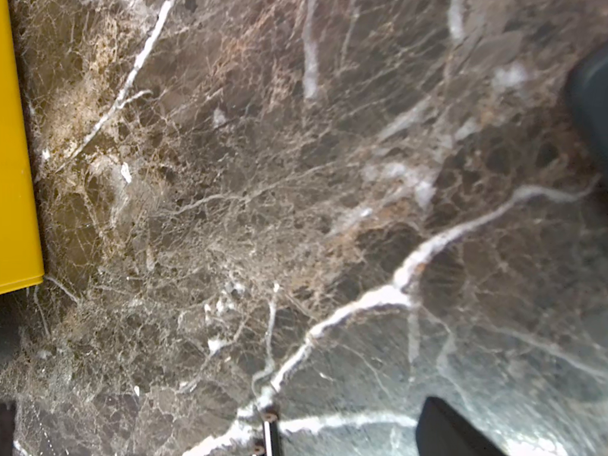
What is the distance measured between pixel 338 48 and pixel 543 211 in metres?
0.088

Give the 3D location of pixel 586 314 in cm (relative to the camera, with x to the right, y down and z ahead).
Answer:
(8.3, 2.4, 15.0)

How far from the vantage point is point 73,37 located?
21.4 cm

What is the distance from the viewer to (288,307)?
0.605 ft

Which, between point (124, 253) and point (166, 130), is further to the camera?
point (124, 253)

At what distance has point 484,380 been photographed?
0.162 meters

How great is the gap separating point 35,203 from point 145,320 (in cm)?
11.0

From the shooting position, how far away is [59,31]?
0.217 meters

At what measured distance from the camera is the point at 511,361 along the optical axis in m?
0.159

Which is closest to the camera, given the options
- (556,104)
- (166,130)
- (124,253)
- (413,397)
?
(556,104)

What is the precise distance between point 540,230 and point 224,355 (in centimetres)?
13.7

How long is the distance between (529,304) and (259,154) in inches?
4.32

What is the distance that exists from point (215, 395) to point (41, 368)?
0.152 m

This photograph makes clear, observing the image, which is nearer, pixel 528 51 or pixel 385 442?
pixel 528 51

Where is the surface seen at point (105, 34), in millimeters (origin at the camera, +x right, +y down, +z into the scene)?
(-113, -105, 204)

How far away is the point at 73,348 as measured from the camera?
0.796ft

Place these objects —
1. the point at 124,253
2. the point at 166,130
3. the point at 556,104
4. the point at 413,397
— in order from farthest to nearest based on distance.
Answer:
1. the point at 124,253
2. the point at 166,130
3. the point at 413,397
4. the point at 556,104

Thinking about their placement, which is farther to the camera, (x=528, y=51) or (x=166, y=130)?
(x=166, y=130)

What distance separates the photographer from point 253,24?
6.86 inches

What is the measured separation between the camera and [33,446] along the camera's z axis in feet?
0.891

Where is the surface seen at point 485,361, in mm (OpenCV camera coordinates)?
(60, 42, 161)

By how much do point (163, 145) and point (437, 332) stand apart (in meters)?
0.146

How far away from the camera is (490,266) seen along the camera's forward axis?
0.157m
